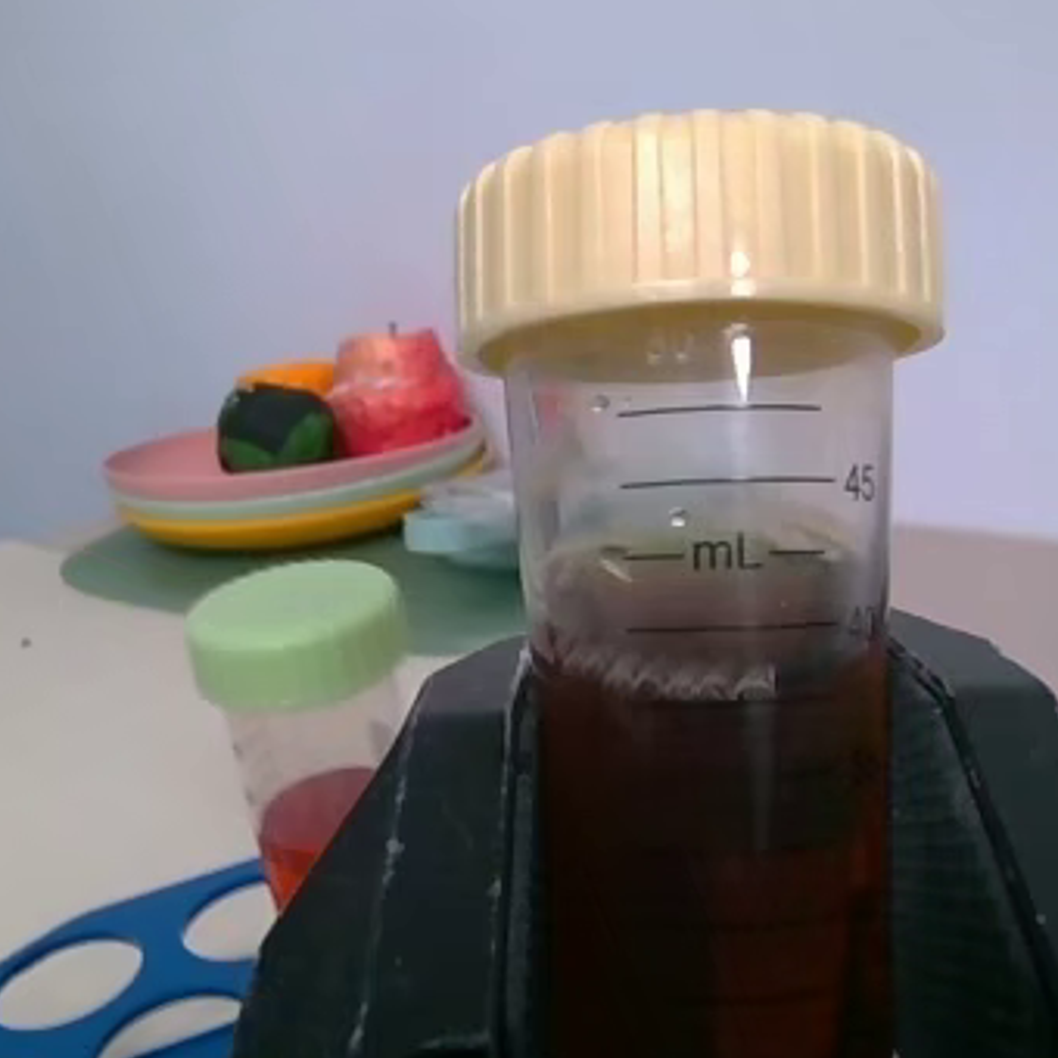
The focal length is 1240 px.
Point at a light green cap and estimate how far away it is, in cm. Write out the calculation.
Pixel: (294, 633)
Opposite edges: (194, 659), (404, 613)
Size in the image = √((404 - 194)² + (659 - 613)²) = 215 px
Physical size ≈ 3.3 cm
Distance from the camera = focal length × physical size / size in the image = 1240 × 3.3 / 215 = 19.0 cm
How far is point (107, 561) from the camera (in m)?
0.677
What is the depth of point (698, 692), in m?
0.076
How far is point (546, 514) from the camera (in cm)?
8.1
